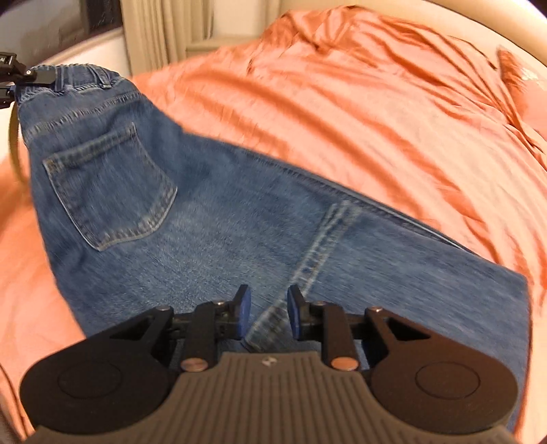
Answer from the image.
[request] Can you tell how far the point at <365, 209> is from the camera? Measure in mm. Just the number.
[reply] 236
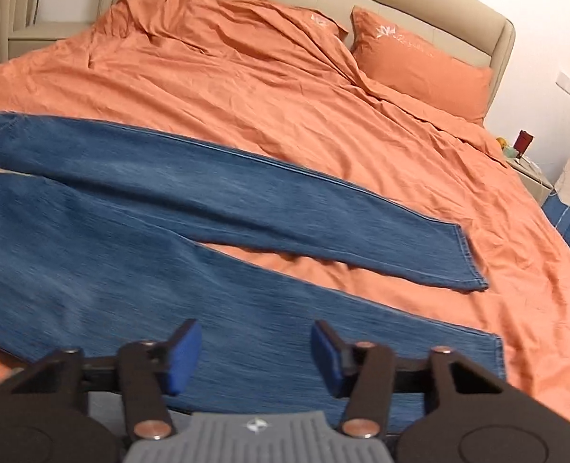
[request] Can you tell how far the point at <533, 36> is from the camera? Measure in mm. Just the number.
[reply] 1201
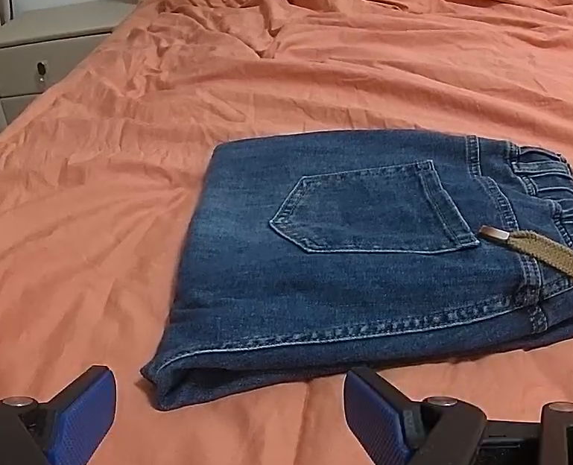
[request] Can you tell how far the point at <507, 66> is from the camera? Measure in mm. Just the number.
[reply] 725
